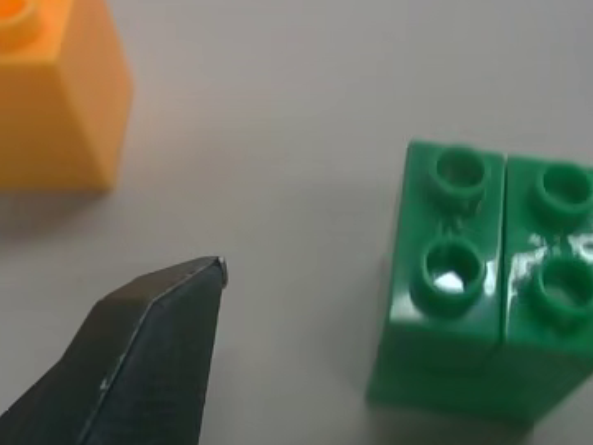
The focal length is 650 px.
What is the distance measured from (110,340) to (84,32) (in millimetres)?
71

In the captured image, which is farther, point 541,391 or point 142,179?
point 142,179

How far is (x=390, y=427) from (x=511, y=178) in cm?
4.7

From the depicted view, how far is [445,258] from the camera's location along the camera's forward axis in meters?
0.09

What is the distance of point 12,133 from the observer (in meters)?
0.12

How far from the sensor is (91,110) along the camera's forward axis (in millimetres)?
124

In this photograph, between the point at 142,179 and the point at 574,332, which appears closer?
the point at 574,332

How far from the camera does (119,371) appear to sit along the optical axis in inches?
2.59

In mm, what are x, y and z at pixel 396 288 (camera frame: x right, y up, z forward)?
(14, -9, 90)

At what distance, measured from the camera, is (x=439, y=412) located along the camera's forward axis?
0.358 ft

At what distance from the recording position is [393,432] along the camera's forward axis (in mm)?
108

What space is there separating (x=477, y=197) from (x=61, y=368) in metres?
0.06

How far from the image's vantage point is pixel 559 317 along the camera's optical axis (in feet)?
0.27

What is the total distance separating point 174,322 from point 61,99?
55 millimetres

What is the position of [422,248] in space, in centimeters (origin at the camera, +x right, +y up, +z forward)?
(1.8, -0.4, 9.0)

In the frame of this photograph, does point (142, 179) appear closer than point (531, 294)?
No

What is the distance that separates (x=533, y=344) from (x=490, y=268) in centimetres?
1.2

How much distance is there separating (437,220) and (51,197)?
8.2cm

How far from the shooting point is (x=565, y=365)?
0.284ft

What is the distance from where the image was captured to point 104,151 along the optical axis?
0.13m

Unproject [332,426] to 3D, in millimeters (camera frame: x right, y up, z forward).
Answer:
(6, -34, 109)
